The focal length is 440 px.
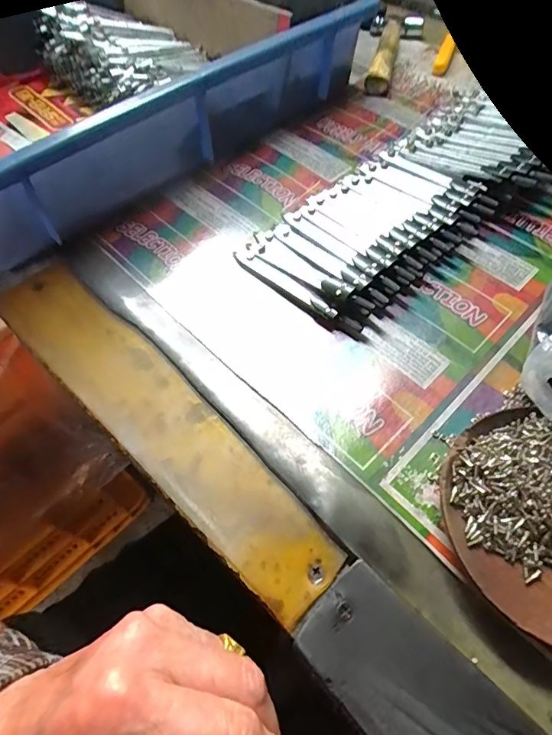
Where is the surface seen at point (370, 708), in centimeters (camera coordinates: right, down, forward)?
(3.9, 14.2, 18.1)

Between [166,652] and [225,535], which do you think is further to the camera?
[225,535]

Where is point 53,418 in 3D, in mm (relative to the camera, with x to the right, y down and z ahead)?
(-282, 65, 553)

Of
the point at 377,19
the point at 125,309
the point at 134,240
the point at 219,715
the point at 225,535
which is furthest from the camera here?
the point at 377,19

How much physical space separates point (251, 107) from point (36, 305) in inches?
9.64

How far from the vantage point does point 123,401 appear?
0.859 ft

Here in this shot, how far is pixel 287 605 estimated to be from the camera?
20.8cm

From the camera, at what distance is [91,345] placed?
0.950 ft

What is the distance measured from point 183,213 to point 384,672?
33.2 centimetres

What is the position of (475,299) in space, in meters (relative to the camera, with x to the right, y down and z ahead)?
(0.141, -0.048, 0.306)

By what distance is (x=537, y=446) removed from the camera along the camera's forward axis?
228mm

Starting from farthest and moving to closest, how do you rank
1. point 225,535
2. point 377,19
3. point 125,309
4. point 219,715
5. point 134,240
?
point 377,19
point 134,240
point 125,309
point 225,535
point 219,715

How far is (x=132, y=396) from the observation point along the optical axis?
0.27m

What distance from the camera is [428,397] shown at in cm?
26.7

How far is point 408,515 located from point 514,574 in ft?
0.17

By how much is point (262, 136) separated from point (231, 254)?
0.16 metres

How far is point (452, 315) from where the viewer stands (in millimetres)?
297

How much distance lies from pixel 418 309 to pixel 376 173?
138 mm

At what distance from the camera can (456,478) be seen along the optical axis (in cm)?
22.3

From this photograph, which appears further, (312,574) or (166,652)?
(312,574)

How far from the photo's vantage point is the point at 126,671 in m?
0.14

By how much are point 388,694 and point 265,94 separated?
1.404ft

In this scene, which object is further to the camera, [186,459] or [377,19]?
[377,19]
